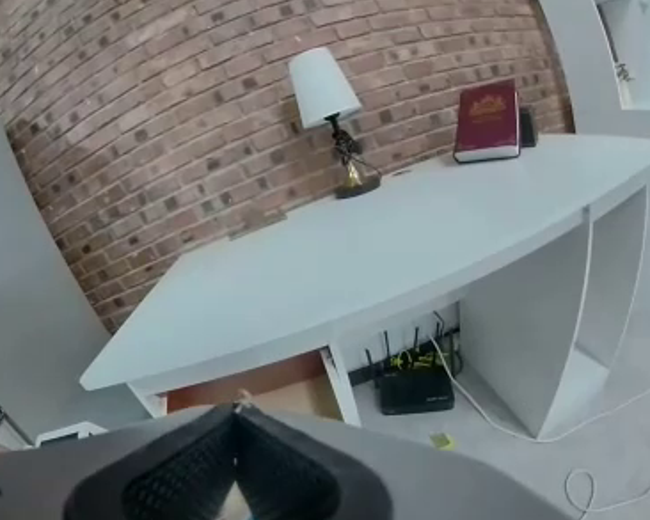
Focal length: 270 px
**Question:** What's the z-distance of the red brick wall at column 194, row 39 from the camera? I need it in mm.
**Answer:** 603 mm or so.

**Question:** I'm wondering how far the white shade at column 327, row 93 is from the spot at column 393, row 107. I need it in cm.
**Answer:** roughly 31.7 cm

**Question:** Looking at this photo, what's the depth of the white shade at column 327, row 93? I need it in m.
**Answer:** The camera is 0.607 m from the white shade at column 327, row 93.

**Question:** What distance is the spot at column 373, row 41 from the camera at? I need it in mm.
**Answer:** About 749 mm from the camera.

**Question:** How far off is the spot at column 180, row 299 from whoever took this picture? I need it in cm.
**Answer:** 43.2 cm or so.

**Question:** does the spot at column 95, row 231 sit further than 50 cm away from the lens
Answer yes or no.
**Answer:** Yes.

